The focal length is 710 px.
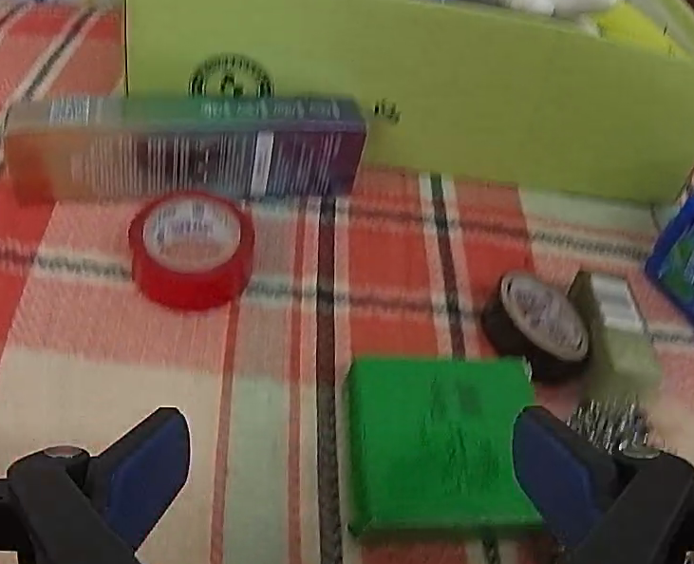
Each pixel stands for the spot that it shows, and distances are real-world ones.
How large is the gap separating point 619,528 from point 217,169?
9.10 inches

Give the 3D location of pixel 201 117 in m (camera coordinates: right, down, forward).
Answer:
(-0.057, -0.064, 0.268)

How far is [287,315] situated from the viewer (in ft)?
0.849

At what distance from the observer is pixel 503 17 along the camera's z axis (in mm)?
265

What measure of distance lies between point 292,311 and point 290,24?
11.4 cm

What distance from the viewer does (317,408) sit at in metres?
0.234

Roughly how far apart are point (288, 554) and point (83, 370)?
0.303ft

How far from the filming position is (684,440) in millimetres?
251

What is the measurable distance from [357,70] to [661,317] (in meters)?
0.174

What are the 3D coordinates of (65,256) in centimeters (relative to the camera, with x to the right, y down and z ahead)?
(-10.9, -0.9, 25.7)

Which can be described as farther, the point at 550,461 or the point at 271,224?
the point at 271,224

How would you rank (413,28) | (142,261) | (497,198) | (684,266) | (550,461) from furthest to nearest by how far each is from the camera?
(497,198), (684,266), (413,28), (142,261), (550,461)

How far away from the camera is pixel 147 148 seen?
265mm

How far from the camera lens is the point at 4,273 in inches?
9.68

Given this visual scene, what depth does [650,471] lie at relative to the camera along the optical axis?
0.312ft

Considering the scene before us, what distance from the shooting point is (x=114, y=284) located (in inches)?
9.98

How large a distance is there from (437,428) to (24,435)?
0.131m

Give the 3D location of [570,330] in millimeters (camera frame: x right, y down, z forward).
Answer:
(84, 19, 256)

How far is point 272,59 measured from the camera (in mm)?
280

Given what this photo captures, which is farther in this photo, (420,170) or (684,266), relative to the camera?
(420,170)

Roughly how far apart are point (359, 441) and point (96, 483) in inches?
4.64

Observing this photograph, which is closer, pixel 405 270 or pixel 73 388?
pixel 73 388

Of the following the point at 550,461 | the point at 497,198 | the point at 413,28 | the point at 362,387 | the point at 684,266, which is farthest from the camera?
the point at 497,198
